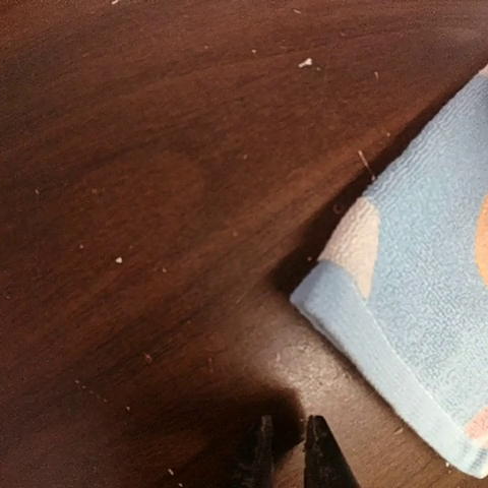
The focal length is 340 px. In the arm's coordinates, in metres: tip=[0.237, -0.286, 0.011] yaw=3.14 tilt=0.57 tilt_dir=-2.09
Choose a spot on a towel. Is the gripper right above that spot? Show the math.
Towel: pixel (446, 280)
Going straight down, the gripper lands at: (284, 426)
Error right in the picture ≈ 0.056 m
Error up in the picture ≈ 0.045 m
Picture right, in the arm's axes = (cos(yaw), sin(yaw)) = (cos(3.14), sin(3.14)) = (-1.000, 0.002)
Picture up, in the arm's axes = (-sin(yaw), cos(yaw)) = (-0.002, -1.000)
Move = error right · picture right + error up · picture up = 0.056 · (-1.000, 0.002) + 0.045 · (-0.002, -1.000) = (-0.056, -0.045) m
Target = tip + move = (0.237, -0.286) + (-0.056, -0.045) = (0.181, -0.331) m
Length of the move = √((-0.056)² + (-0.045)²) = 0.072 m
Lined up (within 0.02 m)? 0.072 ≥ 0.02, so no
